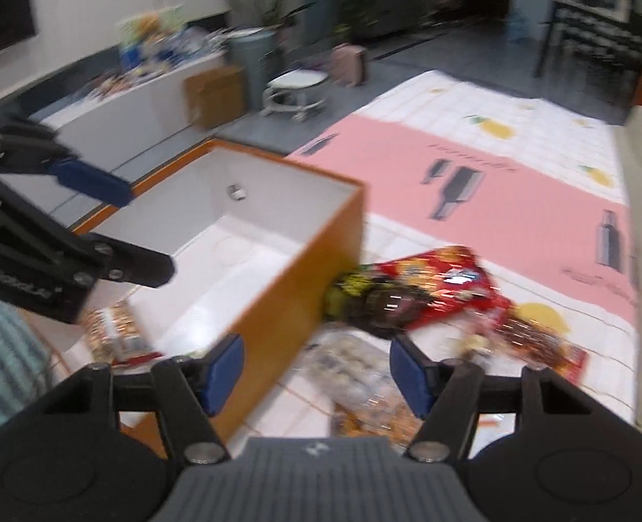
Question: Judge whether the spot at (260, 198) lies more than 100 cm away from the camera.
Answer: no

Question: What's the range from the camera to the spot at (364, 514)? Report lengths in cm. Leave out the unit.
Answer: 4.3

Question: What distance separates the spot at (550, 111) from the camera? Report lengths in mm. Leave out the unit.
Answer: 853

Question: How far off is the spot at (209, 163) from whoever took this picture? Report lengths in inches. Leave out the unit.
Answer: 18.0

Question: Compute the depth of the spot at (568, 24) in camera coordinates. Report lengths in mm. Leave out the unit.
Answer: 2413

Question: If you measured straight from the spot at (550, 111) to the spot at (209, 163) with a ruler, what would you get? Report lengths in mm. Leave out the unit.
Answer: 908

